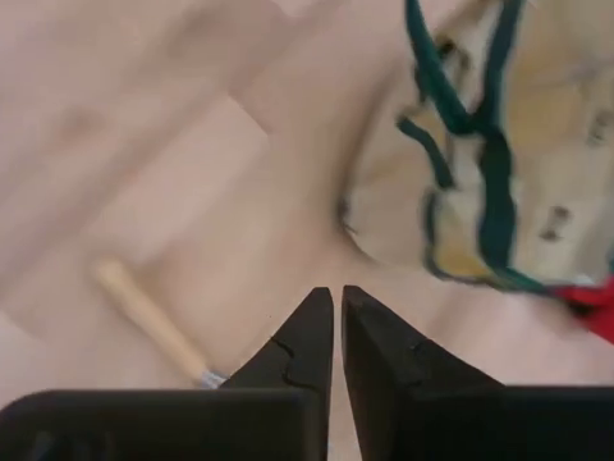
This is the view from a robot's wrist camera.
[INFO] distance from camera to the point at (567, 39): 11 in
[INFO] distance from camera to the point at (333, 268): 12 in
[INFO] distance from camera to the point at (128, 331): 10 in
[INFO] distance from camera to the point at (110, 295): 9 in
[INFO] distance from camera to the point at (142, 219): 10 in
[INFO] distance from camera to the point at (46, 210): 9 in
